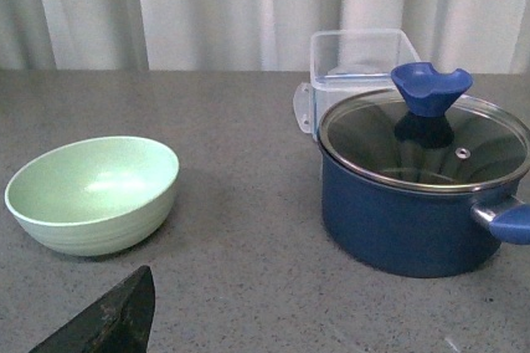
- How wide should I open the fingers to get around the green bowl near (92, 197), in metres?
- The real width of the green bowl near (92, 197) is roughly 0.127 metres.
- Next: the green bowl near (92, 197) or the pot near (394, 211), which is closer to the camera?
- Of the green bowl near (92, 197) and the pot near (394, 211), the lower depth value goes to the pot.
